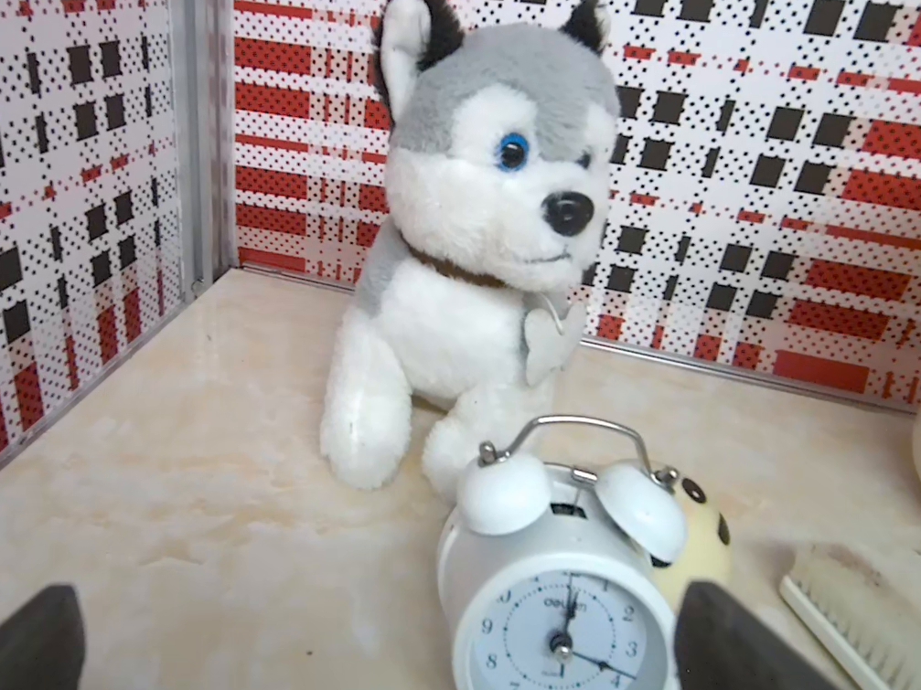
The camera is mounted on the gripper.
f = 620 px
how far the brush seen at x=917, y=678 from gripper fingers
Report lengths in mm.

301

